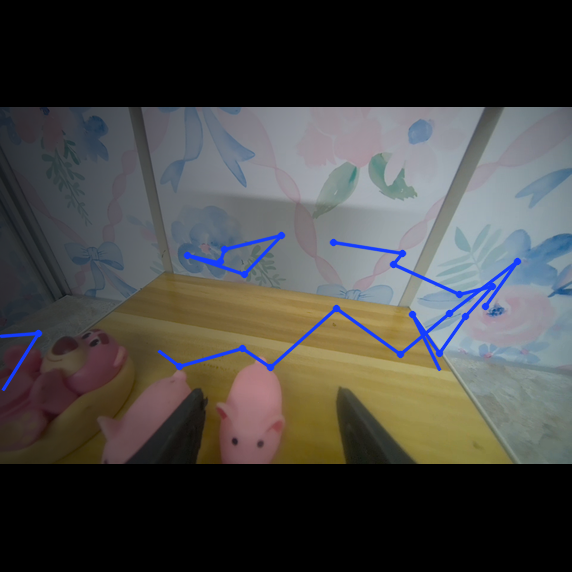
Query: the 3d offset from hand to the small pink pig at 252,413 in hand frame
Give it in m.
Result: left 0.010 m; down 0.005 m; back 0.003 m
